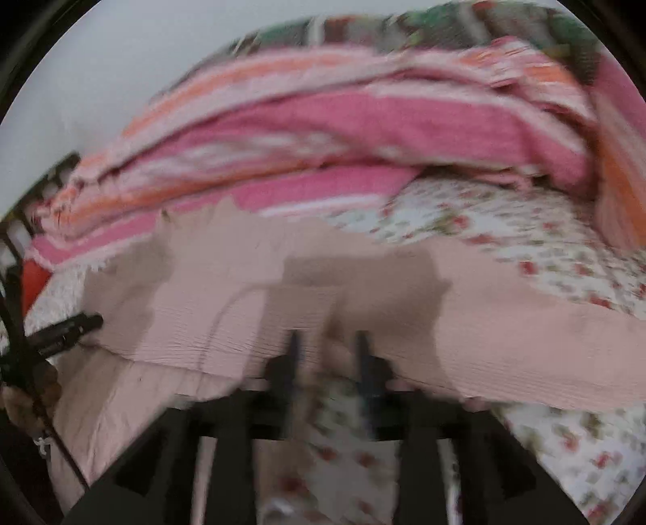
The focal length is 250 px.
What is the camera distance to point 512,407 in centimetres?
8.5

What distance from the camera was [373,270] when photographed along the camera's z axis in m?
0.177

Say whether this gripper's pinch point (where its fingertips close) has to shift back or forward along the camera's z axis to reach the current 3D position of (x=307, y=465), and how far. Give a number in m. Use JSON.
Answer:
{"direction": "back", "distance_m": 0.040}

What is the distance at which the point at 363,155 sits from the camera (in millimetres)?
267

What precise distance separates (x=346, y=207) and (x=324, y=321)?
14.3cm

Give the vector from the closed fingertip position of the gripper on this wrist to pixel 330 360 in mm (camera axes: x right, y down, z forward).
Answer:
(0, 10, 1)

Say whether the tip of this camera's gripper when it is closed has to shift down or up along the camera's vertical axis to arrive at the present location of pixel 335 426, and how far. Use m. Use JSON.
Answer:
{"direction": "down", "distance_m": 0.035}

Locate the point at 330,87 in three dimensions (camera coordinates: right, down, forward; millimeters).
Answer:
(3, -208, 219)

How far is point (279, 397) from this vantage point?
79 millimetres

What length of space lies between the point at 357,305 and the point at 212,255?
6.08 inches

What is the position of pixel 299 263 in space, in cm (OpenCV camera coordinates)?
(-2.3, -0.9, 19.7)

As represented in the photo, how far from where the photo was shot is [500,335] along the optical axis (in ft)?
0.386

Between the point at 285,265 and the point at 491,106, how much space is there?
27.8 cm

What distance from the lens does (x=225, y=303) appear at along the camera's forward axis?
0.171 m

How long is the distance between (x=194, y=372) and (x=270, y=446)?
2.65 inches

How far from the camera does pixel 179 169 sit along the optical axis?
29.5 centimetres

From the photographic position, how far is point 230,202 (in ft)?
0.964

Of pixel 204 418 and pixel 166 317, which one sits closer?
pixel 204 418

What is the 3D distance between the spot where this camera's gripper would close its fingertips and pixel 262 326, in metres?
0.049

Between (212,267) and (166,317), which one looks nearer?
(166,317)

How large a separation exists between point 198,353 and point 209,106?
0.957 feet

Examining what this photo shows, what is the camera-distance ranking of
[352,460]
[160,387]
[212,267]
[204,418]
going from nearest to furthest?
[204,418] < [352,460] < [160,387] < [212,267]

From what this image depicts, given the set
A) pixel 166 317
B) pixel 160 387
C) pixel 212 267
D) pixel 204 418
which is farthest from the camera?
pixel 212 267

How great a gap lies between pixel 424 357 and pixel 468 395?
3.2 centimetres

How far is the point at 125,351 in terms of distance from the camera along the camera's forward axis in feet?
0.489

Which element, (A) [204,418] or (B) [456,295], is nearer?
(A) [204,418]

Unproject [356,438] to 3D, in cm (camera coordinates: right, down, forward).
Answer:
(1.3, 7.5, 9.6)
